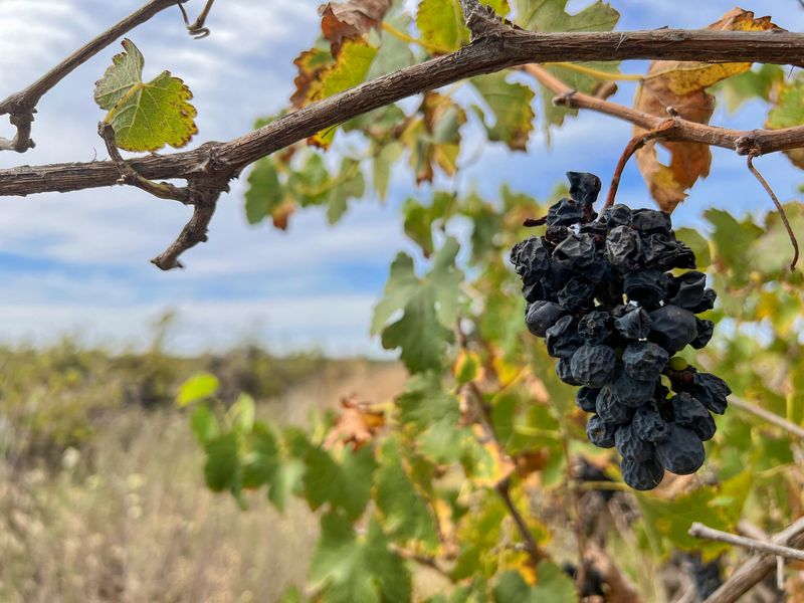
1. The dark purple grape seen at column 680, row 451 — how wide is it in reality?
It's about 1.4 cm across.
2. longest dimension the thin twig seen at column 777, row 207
around 3.7 cm
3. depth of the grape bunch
That's 31.4 cm.
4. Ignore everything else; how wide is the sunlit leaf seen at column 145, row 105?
Probably around 3.7 cm.
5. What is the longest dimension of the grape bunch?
I'd put the grape bunch at 9.4 cm.
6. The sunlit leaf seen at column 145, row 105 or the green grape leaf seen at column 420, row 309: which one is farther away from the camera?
My answer is the green grape leaf.
